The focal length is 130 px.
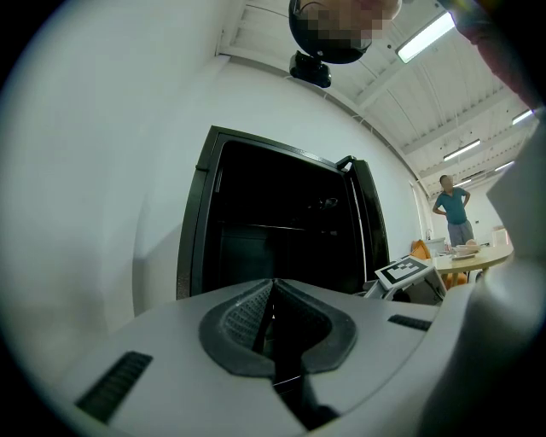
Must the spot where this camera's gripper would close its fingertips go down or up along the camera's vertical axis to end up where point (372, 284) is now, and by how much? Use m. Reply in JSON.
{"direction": "down", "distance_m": 0.038}

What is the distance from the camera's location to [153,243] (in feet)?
1.476

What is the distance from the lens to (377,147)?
4.247 ft

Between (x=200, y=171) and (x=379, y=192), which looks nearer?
(x=200, y=171)

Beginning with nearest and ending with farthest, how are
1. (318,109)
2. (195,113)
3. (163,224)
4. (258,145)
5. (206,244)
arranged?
1. (206,244)
2. (258,145)
3. (163,224)
4. (195,113)
5. (318,109)

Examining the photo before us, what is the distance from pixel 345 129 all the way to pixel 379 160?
0.599 meters

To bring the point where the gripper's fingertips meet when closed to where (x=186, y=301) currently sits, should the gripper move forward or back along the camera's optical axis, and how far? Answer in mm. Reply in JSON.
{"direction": "back", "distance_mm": 46}

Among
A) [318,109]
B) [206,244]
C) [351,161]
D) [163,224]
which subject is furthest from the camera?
[318,109]

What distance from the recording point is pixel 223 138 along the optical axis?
0.238 m

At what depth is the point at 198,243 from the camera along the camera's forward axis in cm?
17.9

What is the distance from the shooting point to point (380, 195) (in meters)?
1.060

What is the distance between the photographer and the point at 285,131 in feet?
2.618

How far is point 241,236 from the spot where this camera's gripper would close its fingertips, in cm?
43.4

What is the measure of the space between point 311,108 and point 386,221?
4.301 ft

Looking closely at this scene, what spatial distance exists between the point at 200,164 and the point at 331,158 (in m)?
0.975

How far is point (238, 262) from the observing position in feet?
1.615

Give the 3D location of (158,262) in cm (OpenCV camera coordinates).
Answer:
(-49.9, 19.8, 44.0)

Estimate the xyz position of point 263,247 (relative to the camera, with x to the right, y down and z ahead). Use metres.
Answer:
(-0.037, 0.131, 0.540)

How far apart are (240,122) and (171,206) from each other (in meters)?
0.642

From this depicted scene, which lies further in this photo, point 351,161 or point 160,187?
point 160,187

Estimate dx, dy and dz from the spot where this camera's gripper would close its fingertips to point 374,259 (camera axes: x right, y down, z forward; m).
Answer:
(0.224, 0.043, 0.127)

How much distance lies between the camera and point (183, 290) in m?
0.155

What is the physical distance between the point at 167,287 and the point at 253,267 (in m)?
0.401

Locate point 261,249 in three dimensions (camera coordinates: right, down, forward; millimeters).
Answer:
(-44, 137, 535)

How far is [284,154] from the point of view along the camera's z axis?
278 mm

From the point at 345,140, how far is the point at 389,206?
0.836 meters

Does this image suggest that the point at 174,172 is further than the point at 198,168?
Yes
